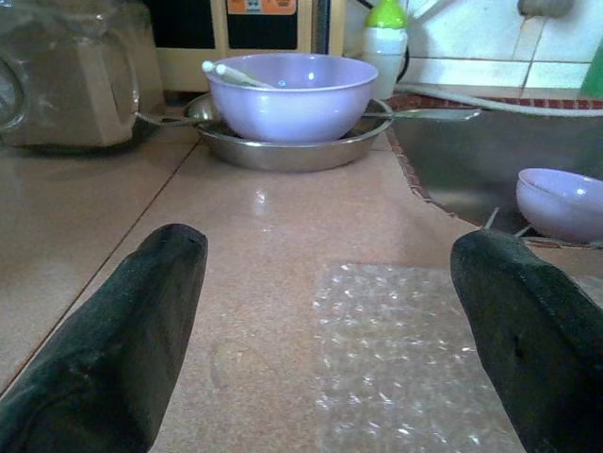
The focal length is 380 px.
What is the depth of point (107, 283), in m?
0.071
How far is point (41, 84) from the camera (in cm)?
28.2
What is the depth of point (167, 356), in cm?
7.4
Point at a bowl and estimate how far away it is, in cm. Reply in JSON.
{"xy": [321, 96], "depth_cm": 27.3}
